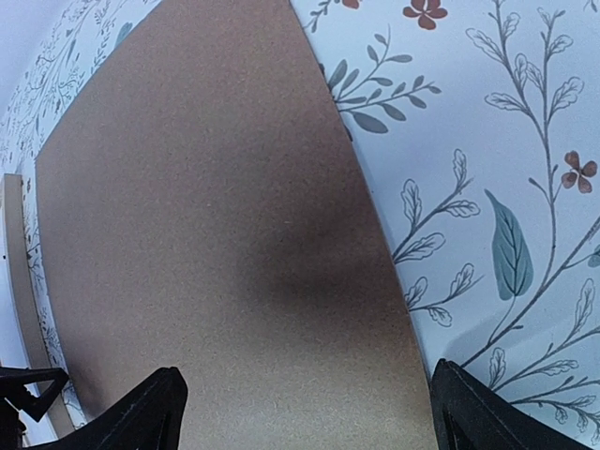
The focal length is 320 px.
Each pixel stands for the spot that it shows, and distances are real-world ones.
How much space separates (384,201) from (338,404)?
79mm

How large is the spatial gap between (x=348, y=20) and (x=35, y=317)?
38.5 centimetres

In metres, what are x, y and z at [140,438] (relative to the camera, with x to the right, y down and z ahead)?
(-0.043, 0.057, 0.064)

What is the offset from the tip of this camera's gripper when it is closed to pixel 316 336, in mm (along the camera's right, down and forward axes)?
(4, -11, 21)

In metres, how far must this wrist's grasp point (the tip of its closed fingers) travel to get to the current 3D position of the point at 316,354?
0.021

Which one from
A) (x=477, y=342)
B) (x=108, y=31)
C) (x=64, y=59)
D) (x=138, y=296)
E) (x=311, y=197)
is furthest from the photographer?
(x=64, y=59)

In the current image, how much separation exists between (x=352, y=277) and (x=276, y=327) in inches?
1.48

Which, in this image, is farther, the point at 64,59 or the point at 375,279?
the point at 64,59

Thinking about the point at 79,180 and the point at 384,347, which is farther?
the point at 79,180

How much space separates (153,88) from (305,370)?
0.543ft

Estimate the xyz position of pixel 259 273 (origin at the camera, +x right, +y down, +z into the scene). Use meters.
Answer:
(-0.017, 0.020, 0.125)

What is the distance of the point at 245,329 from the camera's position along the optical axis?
0.420ft

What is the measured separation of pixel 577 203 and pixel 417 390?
83 millimetres

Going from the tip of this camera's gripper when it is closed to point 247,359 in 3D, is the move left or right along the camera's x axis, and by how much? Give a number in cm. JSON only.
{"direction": "left", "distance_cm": 2.5}

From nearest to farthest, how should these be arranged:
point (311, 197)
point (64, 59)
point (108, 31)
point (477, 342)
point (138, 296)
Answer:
point (477, 342)
point (311, 197)
point (138, 296)
point (108, 31)
point (64, 59)

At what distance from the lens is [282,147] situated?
120 millimetres

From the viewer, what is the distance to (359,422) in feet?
0.347

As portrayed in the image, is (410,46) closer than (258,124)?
Yes

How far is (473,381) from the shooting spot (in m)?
0.075

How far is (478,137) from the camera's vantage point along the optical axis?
9.0cm

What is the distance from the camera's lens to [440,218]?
0.315 ft

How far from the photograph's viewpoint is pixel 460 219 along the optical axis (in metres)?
0.093

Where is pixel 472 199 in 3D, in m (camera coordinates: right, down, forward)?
(0.054, -0.008, 0.091)

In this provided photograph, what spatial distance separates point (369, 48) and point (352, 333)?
0.343 feet

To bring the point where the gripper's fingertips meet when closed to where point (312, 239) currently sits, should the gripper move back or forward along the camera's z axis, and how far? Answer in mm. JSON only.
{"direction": "forward", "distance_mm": 22}

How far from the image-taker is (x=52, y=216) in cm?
22.6

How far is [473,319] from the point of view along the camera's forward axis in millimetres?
90
